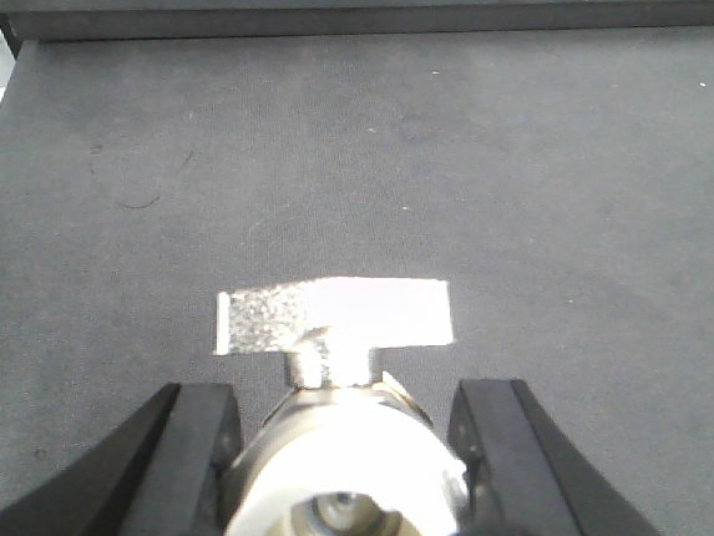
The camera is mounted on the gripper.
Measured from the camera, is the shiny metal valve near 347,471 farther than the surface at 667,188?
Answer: no
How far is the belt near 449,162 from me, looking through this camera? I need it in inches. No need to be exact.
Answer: approx. 26 inches
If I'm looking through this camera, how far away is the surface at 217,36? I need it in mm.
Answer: approx. 727 millimeters
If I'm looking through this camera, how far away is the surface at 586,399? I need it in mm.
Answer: approx. 505 millimeters
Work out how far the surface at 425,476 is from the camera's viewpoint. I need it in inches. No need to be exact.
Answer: approx. 4 inches
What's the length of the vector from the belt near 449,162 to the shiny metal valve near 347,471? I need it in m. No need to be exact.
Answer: approx. 0.58 meters
